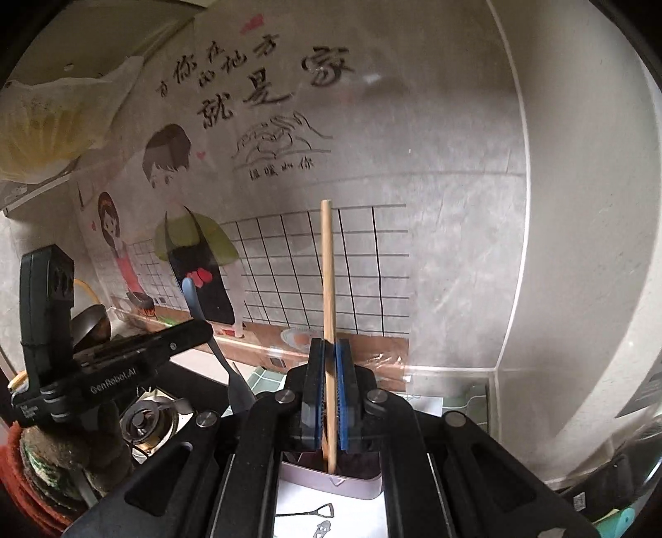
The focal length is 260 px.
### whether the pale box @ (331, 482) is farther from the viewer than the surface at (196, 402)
No.

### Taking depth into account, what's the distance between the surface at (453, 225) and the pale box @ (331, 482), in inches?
12.7 inches.

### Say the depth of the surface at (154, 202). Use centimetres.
40.5 centimetres.

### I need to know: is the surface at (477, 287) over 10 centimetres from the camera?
Yes.

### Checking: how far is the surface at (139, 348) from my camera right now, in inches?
4.8 inches.

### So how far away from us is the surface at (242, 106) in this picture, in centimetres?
26.2 centimetres.

